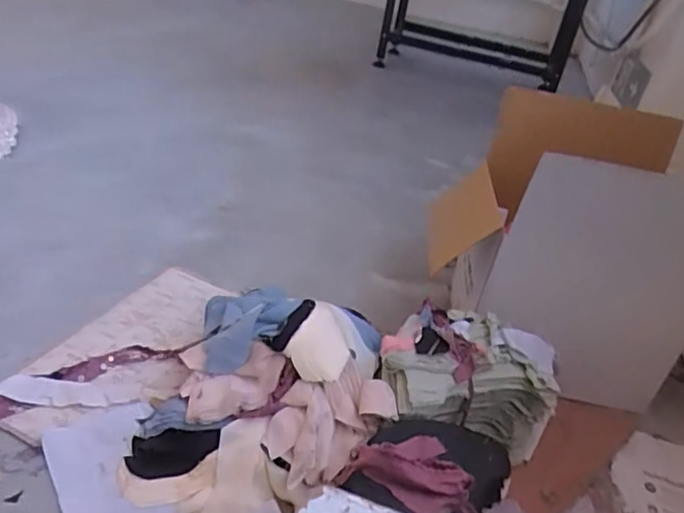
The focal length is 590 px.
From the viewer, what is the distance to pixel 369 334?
1018mm

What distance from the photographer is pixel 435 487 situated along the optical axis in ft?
2.360

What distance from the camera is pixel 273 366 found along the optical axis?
0.935 metres

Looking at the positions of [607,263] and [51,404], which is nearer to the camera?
[51,404]

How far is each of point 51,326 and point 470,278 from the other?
0.840 meters

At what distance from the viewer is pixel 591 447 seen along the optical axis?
111.7 cm

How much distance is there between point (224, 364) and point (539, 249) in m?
0.610

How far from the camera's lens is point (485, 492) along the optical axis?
2.627 feet

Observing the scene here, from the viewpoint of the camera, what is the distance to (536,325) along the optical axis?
3.943ft

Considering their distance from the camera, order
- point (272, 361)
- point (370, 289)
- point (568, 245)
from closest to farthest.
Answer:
point (272, 361) → point (568, 245) → point (370, 289)

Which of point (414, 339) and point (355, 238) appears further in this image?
point (355, 238)

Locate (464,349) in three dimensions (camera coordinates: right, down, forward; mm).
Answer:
(195, 148, 940)

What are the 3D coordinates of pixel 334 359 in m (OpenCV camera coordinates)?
(-0.012, 0.163, 0.934)

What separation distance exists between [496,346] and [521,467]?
24.4 centimetres

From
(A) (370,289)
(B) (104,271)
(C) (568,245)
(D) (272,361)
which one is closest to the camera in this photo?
(D) (272,361)

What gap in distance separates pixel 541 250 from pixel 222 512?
2.340ft

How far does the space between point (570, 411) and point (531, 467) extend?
20.3 cm

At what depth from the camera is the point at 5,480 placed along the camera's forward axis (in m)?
0.862

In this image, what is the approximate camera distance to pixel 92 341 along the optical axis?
43.48 inches

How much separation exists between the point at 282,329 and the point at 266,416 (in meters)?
0.137

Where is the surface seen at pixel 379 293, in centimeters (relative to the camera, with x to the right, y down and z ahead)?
(9.2, 9.1, 146.1)

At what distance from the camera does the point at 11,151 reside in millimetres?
1654
